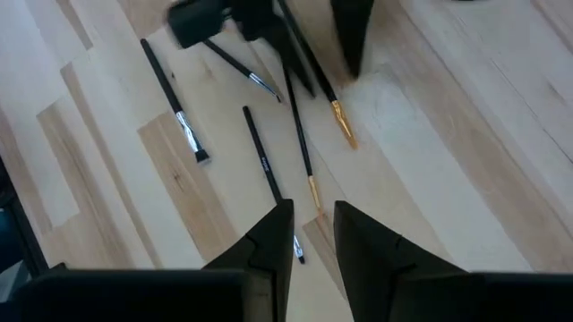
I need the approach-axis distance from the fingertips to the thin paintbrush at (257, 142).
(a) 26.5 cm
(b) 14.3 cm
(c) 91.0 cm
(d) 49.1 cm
b
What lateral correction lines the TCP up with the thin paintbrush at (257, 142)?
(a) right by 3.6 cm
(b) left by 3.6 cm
b
